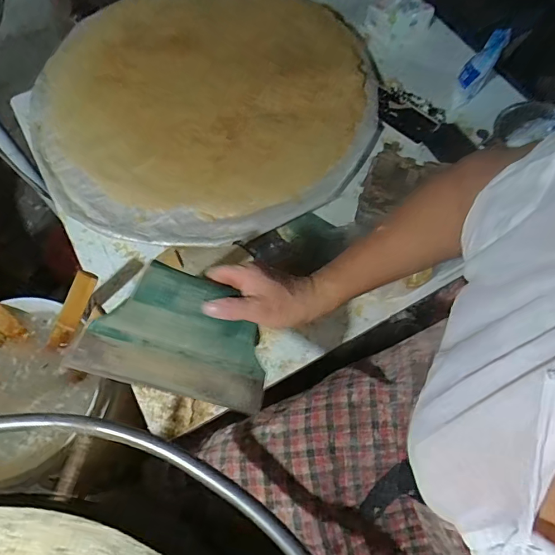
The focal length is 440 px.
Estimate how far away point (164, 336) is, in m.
0.450
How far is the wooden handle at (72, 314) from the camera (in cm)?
70.1
